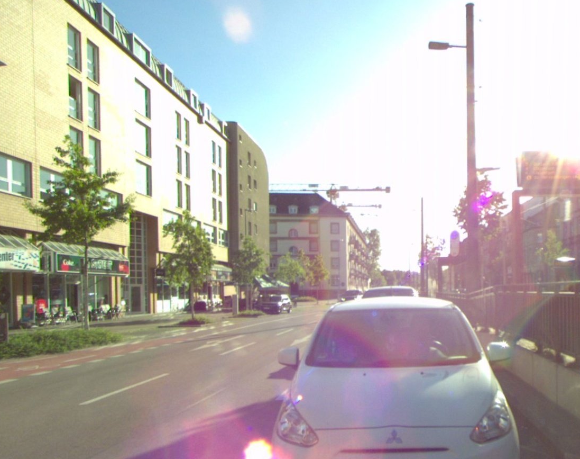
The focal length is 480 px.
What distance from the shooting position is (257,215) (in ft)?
200

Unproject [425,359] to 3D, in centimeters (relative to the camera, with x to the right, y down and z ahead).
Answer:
(132, 124, 436)

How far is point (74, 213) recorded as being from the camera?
64.4ft

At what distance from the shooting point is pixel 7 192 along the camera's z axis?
2557 cm

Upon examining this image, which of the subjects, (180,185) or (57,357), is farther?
(180,185)

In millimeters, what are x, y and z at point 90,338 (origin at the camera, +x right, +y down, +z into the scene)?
(-6774, 4003, 18667)

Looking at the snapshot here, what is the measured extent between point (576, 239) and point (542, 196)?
68.7m

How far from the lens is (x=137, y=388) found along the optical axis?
31.4ft

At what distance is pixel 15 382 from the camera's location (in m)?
11.5

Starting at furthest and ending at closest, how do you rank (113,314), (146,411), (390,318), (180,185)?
1. (180,185)
2. (113,314)
3. (146,411)
4. (390,318)

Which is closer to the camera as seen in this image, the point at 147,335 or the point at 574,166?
the point at 574,166

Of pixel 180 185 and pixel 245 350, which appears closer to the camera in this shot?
pixel 245 350

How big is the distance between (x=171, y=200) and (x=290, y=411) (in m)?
38.7

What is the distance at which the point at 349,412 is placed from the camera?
2996 millimetres

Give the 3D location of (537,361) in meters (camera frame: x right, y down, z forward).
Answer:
(3.38, 1.77, 5.83)

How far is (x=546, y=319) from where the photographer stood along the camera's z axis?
5.66 meters

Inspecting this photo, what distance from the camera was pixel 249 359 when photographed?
41.8 ft

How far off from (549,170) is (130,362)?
11498mm

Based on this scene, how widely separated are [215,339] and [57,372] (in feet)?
24.7

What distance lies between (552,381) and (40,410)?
7717 millimetres

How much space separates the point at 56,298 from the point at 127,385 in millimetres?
21225

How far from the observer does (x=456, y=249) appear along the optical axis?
20066 mm

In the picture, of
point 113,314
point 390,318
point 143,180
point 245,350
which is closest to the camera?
point 390,318
